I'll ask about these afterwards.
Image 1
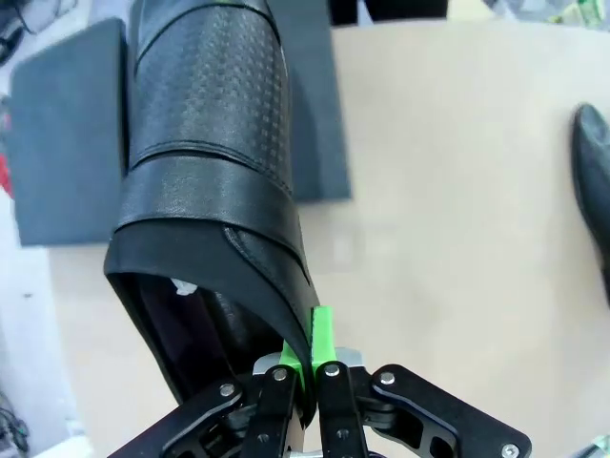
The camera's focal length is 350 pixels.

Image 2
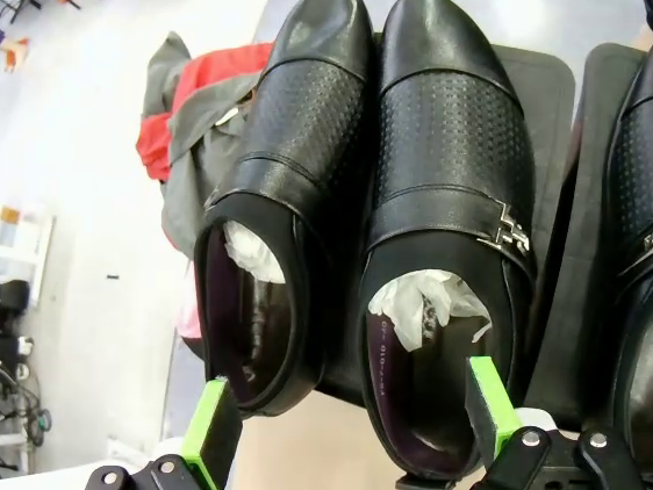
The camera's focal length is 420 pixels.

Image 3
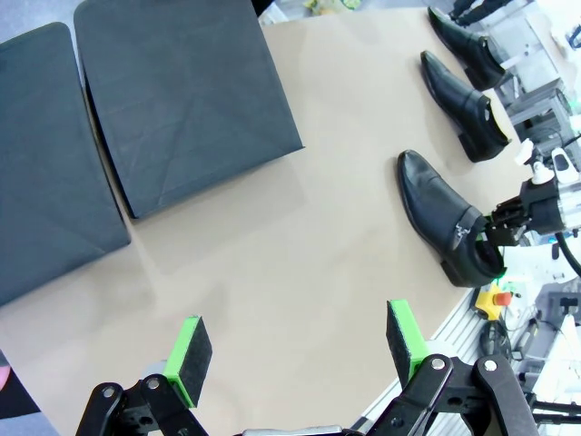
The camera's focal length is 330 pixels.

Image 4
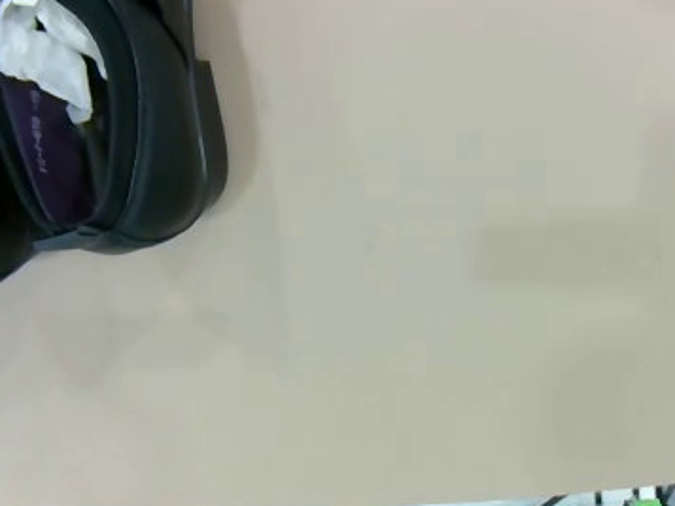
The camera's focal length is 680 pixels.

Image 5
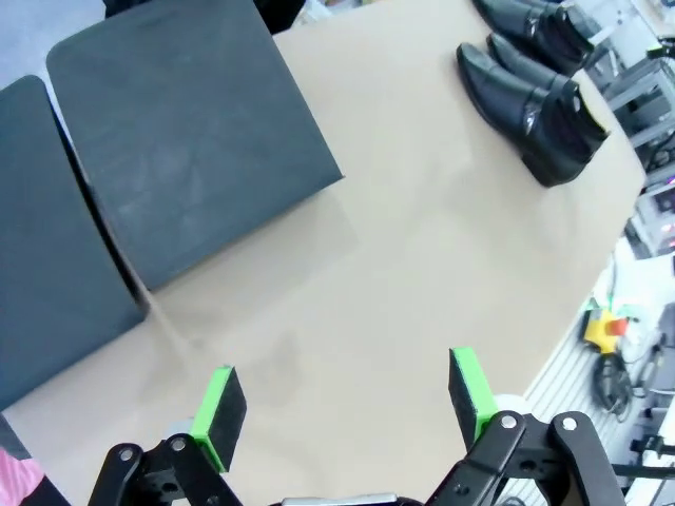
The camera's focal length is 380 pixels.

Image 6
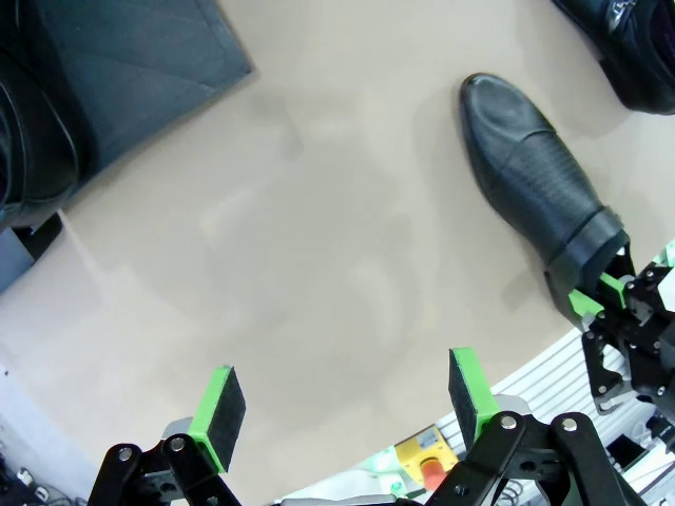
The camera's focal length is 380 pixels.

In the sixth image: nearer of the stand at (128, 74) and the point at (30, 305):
The stand at (128, 74)
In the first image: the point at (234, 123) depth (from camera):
123 mm
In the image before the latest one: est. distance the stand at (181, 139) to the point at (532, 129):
461 mm
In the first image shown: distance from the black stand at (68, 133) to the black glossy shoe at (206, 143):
322 mm
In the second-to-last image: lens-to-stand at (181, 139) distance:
304 mm
